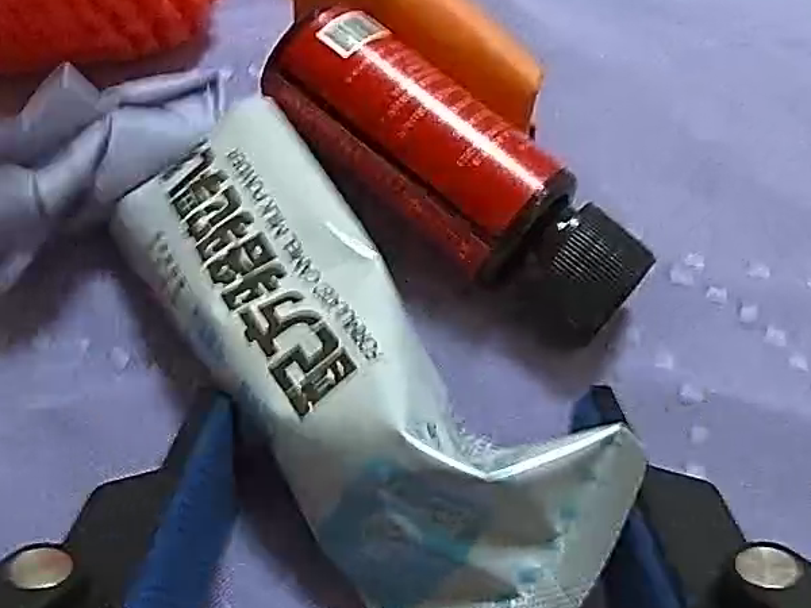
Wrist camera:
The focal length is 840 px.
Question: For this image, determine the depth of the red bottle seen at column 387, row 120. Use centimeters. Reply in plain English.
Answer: From the viewpoint of this photo, the red bottle seen at column 387, row 120 is 13.2 cm away.

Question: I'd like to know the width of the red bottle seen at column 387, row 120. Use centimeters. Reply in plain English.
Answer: The red bottle seen at column 387, row 120 has a width of 2.1 cm.

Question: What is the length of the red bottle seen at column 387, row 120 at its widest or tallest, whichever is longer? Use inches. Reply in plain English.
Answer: A ruler laid along the red bottle seen at column 387, row 120 would read about 2.8 in.

